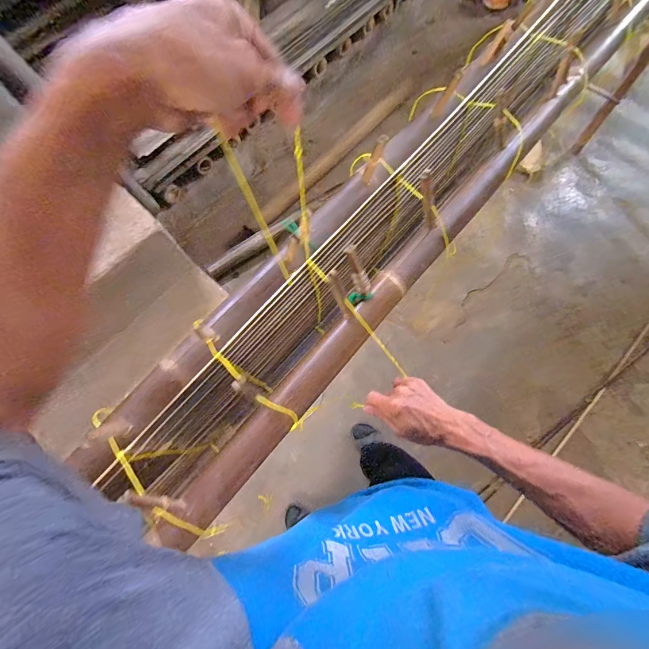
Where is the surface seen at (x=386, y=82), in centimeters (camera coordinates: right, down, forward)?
(31.0, -121.2, 166.2)

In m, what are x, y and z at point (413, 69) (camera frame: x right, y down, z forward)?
(0.466, -1.338, 1.740)

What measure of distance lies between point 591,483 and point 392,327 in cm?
131.4

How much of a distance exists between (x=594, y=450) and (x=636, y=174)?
4.026 feet

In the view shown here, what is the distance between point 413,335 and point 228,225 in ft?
3.287

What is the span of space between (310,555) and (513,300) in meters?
1.477

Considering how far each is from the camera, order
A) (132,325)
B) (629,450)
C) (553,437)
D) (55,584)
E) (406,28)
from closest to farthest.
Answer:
1. (55,584)
2. (132,325)
3. (629,450)
4. (553,437)
5. (406,28)

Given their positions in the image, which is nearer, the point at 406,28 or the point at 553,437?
the point at 553,437

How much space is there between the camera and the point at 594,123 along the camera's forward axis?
141.3cm

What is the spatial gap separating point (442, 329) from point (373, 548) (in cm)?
139.8

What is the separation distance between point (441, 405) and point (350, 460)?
994 millimetres

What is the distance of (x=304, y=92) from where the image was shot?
56.22 inches

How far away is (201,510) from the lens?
382 mm

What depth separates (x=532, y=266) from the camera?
1.522 metres

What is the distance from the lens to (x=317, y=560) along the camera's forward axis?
0.289 meters

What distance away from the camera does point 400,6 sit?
4.717 ft

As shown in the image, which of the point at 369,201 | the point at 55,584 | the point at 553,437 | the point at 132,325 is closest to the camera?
the point at 55,584

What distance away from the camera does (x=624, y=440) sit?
4.009 feet

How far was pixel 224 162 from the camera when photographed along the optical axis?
1304mm

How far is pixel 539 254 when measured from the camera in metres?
1.470

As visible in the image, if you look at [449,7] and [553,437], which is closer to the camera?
[553,437]

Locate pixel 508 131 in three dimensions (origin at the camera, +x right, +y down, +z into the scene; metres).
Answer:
(0.278, -0.292, 0.502)

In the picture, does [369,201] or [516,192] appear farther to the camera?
[516,192]
